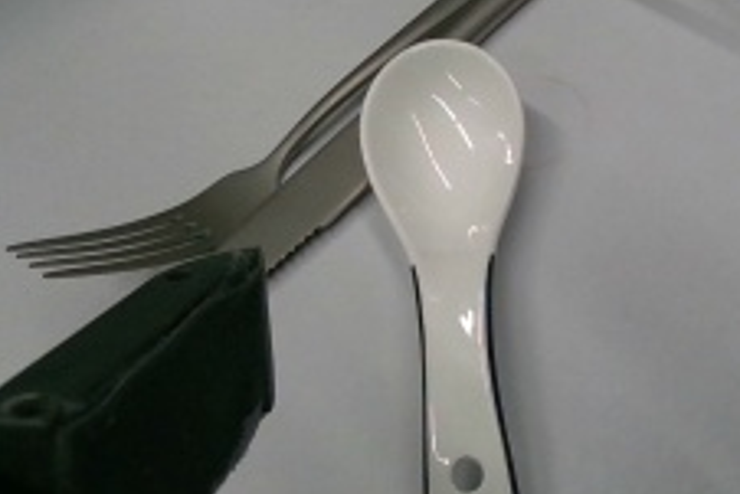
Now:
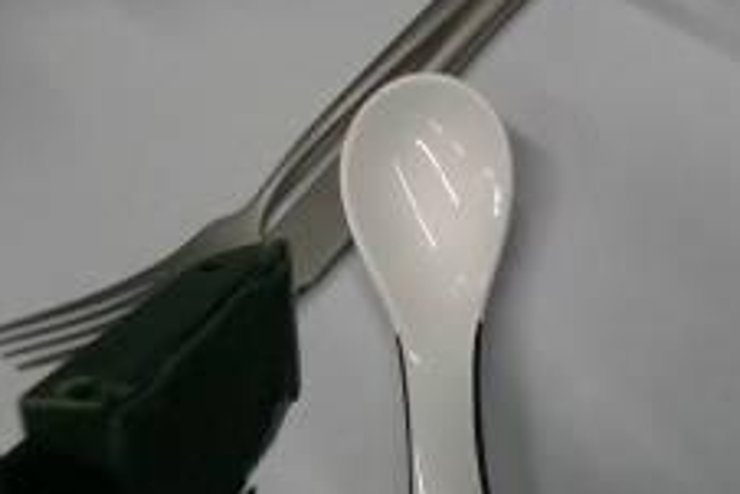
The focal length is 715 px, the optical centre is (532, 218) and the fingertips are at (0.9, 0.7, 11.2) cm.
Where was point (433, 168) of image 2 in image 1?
[450, 119]
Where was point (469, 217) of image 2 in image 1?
[484, 163]
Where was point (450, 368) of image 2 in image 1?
[462, 303]
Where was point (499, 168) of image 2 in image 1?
[512, 124]
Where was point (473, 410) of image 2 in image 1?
[485, 339]
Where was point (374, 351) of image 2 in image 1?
[388, 287]
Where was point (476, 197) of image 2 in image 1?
[490, 146]
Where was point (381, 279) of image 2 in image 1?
[397, 218]
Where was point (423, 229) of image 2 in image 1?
[439, 173]
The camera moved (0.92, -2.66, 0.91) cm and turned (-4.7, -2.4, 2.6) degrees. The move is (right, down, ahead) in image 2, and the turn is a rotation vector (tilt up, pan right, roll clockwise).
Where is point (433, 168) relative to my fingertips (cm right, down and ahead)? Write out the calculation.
In image 1: (450, 119)
Lens distortion: small
Without the rotation = (450, 119) rotated by (4.7, 2.4, -2.6) degrees = (473, 62)
Shift in y = 62 - 168 = -106 px
Pixels from centre = 62 - 218 = -156 px
Depth = (focal length * move down - pixels from centre * move ahead) / shift = (715 * (-2.66) - (-156) * 0.91) / (-106) = (-1901.9 - (-141.96)) / (-106) = -1759.94 / (-106) = 16.6 cm
Right of the camera = (x - centre x) * depth / focal length = (433 - 532) * 16.6 / 715 = -2.3 cm
Down from the camera = (y - centre y) * depth / focal length = (168 - 218) * 16.6 / 715 = -1.2 cm
From the fingertips = (right, down, depth) - fingertips = (-2.3, -1.2, 16.6) - (0.9, 0.7, 11.2) = (-3.2, -1.9, 5.4) cm
Would closing now pinch that exact spot? no
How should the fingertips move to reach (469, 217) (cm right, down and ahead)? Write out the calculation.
In image 1: (484, 163)
Lens distortion: small
Without the rotation = (484, 163) rotated by (4.7, 2.4, -2.6) degrees = (510, 105)
Shift in y = 105 - 217 = -112 px
Pixels from centre = 105 - 218 = -113 px
Depth = (focal length * move down - pixels from centre * move ahead) / shift = (715 * (-2.66) - (-113) * 0.91) / (-112) = (-1901.9 - (-102.83)) / (-112) = -1799.07 / (-112) = 16.1 cm
Right of the camera = (x - centre x) * depth / focal length = (469 - 532) * 16.1 / 715 = -1.4 cm
Down from the camera = (y - centre y) * depth / focal length = (217 - 218) * 16.1 / 715 = 0.0 cm
From the fingertips = (right, down, depth) - fingertips = (-1.4, 0.0, 16.1) - (0.9, 0.7, 11.2) = (-2.3, -0.7, 4.9) cm
Would closing now pinch that exact spot? no
